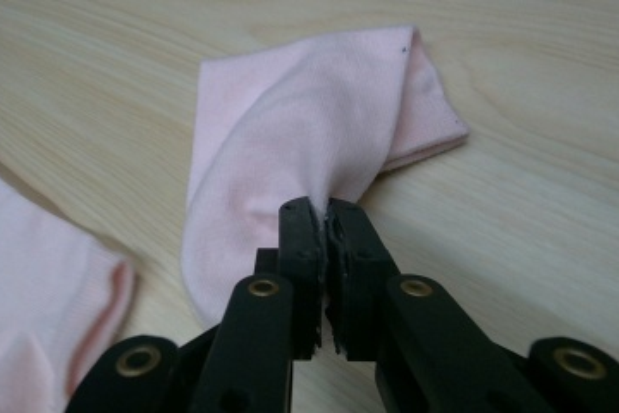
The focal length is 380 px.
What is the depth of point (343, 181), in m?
0.103
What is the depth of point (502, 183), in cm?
11.2
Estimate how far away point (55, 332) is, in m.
0.139
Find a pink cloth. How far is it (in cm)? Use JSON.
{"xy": [324, 110], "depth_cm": 10.6}
